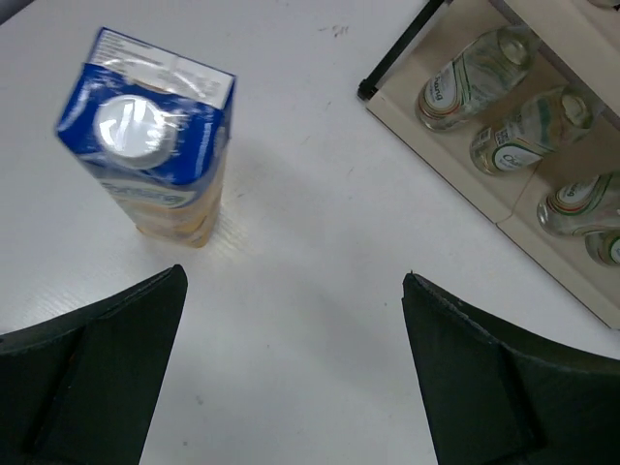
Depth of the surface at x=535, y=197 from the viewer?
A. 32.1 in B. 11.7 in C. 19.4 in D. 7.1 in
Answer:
C. 19.4 in
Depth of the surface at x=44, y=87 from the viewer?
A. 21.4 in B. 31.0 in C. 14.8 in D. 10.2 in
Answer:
C. 14.8 in
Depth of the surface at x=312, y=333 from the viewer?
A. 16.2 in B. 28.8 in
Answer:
A. 16.2 in
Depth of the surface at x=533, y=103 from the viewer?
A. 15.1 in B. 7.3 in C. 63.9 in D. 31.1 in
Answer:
A. 15.1 in
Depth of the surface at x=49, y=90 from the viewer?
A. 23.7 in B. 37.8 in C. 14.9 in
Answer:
C. 14.9 in
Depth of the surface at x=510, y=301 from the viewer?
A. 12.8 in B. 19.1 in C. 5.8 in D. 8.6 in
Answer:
B. 19.1 in
